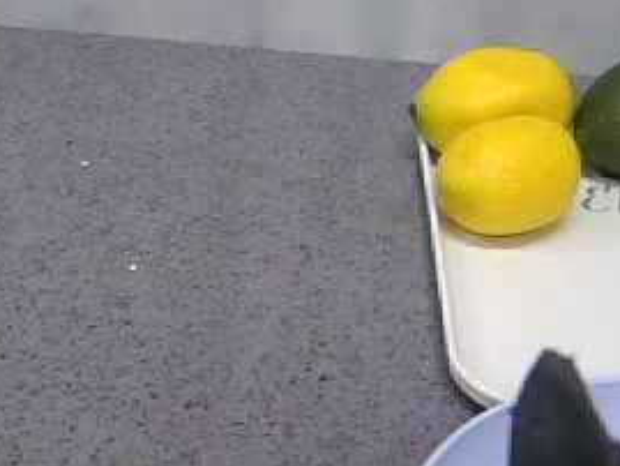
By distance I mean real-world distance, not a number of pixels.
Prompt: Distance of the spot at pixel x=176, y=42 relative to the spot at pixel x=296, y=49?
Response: 8.0 centimeters

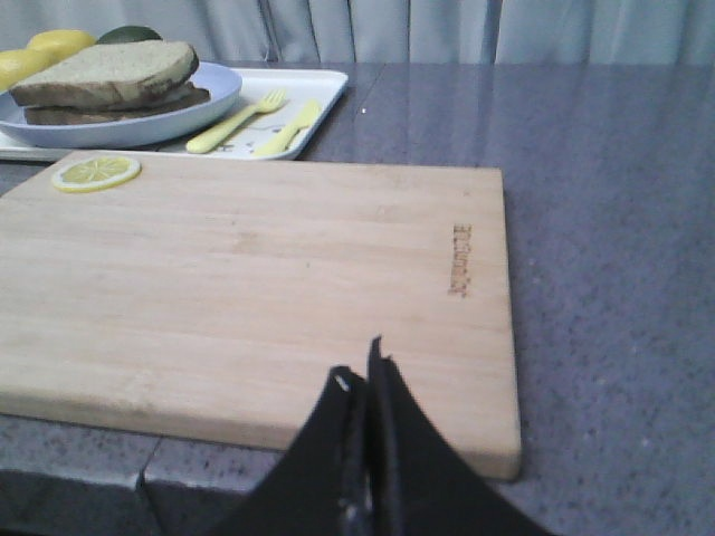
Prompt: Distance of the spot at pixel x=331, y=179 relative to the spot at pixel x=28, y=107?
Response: 30.6 centimeters

